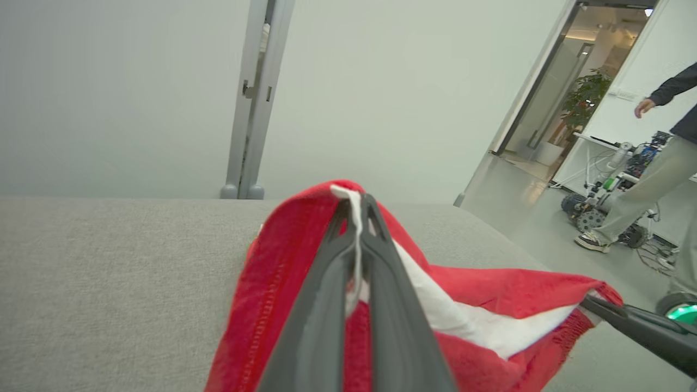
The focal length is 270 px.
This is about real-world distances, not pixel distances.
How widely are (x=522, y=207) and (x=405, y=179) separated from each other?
6.723 ft

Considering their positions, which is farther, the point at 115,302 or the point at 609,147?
the point at 609,147

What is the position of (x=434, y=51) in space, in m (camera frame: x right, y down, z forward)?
(0.251, -0.407, 0.787)

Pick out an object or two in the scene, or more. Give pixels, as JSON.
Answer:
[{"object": "cloth", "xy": [489, 294]}, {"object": "person", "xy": [647, 180]}]

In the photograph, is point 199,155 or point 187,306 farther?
point 199,155

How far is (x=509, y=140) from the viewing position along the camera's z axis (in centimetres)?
413.5

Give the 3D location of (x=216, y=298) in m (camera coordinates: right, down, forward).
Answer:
(-0.126, 0.104, 0.251)

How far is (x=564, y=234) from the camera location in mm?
2219

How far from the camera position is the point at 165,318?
0.220 metres

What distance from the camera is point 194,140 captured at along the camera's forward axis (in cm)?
59.5

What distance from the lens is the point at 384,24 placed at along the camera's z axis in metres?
0.671

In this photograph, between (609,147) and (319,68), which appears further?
(609,147)

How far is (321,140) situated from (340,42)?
9.92 inches

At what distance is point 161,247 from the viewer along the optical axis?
28.3cm

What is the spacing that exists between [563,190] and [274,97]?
4250 millimetres

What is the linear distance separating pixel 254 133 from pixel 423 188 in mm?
710

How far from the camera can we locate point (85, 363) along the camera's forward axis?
0.174 meters

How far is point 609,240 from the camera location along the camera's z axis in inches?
85.51
